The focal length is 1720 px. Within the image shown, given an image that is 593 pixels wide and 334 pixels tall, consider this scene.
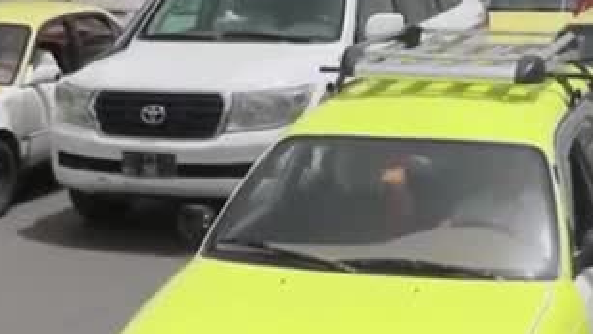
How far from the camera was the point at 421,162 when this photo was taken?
6.67m

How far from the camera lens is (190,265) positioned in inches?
255

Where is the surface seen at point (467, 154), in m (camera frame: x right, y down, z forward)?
(0.66, -0.05, 6.66)

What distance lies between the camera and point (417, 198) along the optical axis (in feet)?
21.5

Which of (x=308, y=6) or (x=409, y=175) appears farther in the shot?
(x=308, y=6)

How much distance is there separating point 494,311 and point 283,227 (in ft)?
3.39

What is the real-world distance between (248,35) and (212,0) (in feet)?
1.85

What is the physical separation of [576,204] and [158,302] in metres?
1.73

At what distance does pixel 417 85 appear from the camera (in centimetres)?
732

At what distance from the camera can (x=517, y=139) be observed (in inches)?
262

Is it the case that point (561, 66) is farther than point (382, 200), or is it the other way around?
point (561, 66)

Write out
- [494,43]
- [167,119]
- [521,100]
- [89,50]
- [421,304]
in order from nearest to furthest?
[421,304]
[521,100]
[494,43]
[167,119]
[89,50]

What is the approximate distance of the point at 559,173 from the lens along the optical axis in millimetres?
6625

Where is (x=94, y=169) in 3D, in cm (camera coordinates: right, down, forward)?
(-130, 2, 1100)

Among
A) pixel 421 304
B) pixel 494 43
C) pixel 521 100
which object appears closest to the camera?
pixel 421 304

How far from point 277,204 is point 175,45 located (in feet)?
17.6

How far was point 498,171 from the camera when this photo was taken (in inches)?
259

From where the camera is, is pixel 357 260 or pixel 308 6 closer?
pixel 357 260

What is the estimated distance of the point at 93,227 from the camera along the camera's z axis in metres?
11.7

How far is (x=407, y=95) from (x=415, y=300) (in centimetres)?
143

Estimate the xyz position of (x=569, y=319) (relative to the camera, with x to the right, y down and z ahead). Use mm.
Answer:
(936, 524, 6002)

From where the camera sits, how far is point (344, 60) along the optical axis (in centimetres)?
803

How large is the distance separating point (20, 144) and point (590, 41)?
409cm
